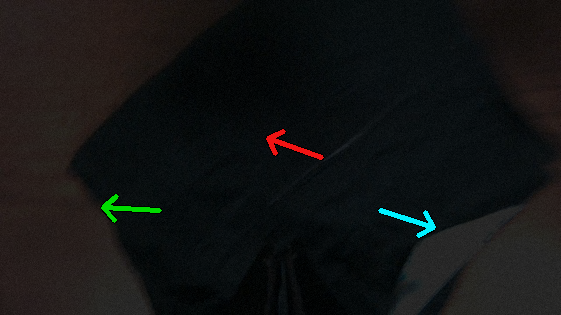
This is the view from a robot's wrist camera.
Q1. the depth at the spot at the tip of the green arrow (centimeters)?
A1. 20.1 cm or so.

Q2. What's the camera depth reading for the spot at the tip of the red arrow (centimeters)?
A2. 20.8 cm from the camera.

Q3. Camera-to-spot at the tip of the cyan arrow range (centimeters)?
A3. Estimated at 23.0 cm.

